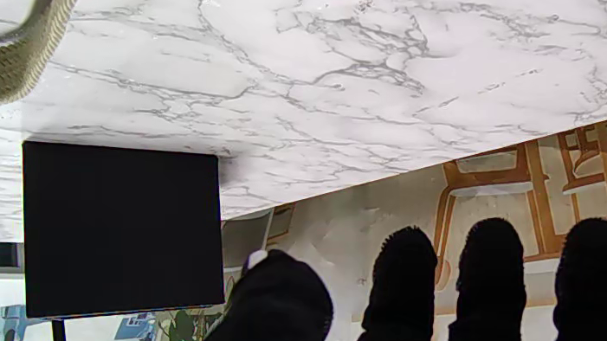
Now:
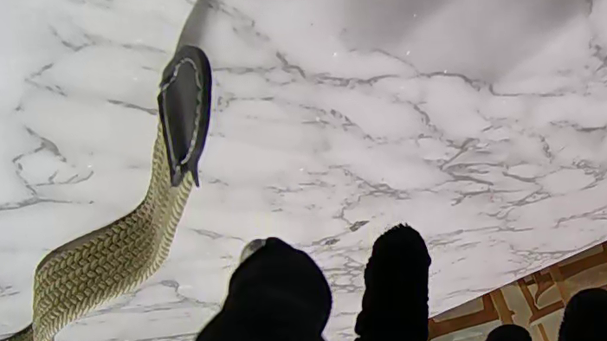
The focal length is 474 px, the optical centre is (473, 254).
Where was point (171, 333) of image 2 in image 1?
[186, 82]
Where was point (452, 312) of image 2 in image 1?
[481, 163]
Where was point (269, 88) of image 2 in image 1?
out of view
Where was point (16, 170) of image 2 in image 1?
out of view
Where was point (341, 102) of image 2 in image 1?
out of view
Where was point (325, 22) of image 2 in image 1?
out of view
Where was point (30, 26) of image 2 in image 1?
out of view
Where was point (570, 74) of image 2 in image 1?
out of view
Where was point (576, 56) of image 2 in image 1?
out of view
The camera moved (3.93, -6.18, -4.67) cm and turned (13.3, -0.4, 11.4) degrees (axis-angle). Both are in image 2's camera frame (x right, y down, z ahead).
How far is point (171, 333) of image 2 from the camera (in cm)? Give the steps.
Same point in image 1: (186, 82)
Lens distortion: small
With the camera's turn undone = (186, 82) rotated by (-13.3, 0.4, -11.4) degrees = (186, 254)
Disparity in y = 254 - 333 = -79 px
Pixels from centre = 254 - 254 = 0 px
Depth = (focal length · move down - pixels from centre · move ahead) / disparity = (474 · (-6.18) - 0 · (-4.67)) / (-79) = (-2929.32 - 0) / (-79) = -2929.32 / (-79) = 37.1 cm
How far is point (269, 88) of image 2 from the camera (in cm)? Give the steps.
Same point in image 1: out of view, so can't triangulate
Depth ≈ 16.6 cm
